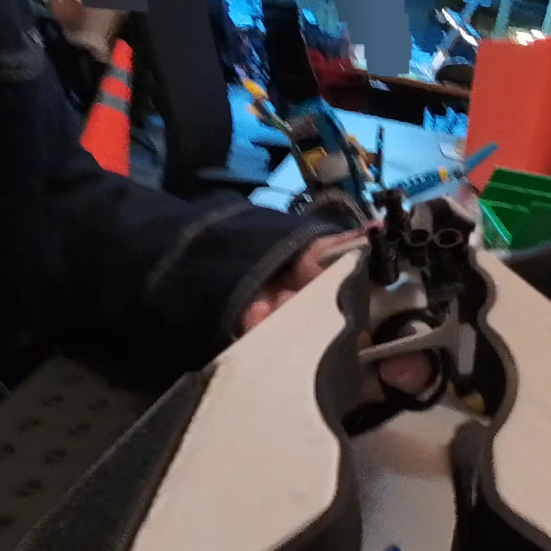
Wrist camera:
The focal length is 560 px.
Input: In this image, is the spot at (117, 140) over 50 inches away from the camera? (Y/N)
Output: Y
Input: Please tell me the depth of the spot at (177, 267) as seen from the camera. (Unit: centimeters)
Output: 36.7
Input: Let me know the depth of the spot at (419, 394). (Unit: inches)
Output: 9.7
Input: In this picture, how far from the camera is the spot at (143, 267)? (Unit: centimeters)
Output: 37.3
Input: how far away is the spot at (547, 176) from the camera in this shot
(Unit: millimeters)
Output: 748
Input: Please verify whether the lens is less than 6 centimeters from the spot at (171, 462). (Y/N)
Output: N
